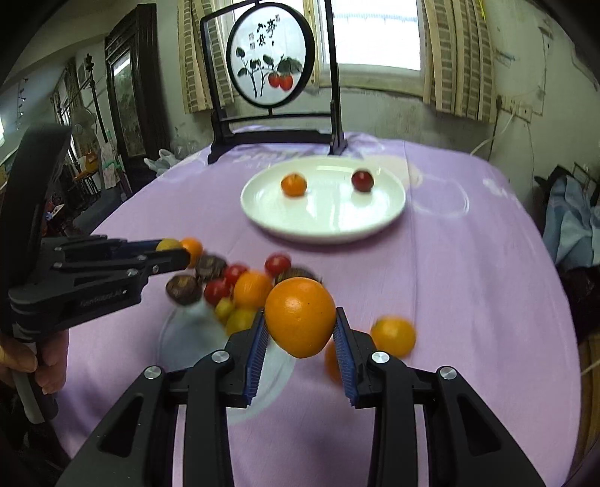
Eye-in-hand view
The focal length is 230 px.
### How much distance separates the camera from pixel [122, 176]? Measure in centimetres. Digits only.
141.4

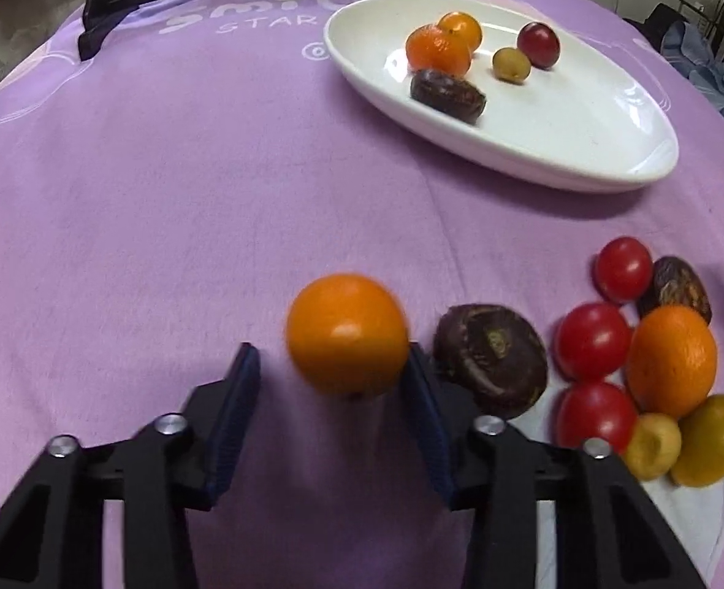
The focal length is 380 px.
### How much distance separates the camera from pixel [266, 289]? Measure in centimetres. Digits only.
13.7

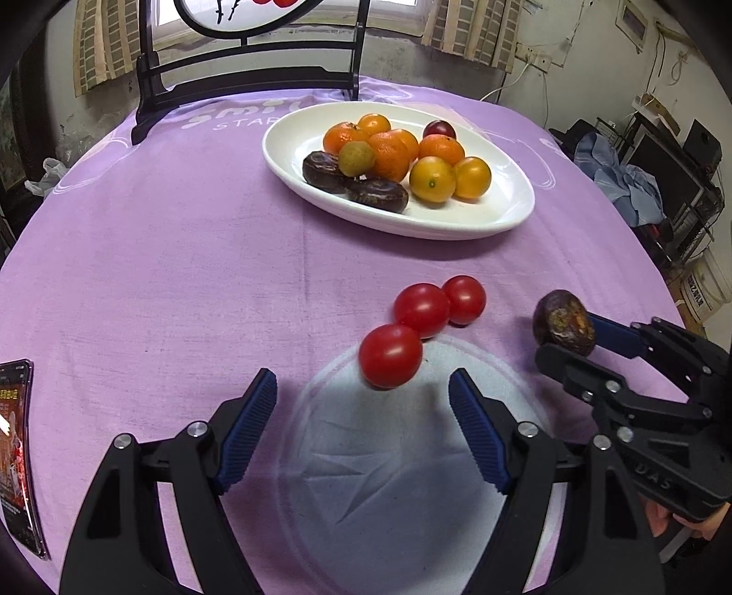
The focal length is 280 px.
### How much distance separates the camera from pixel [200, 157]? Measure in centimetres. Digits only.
23.2

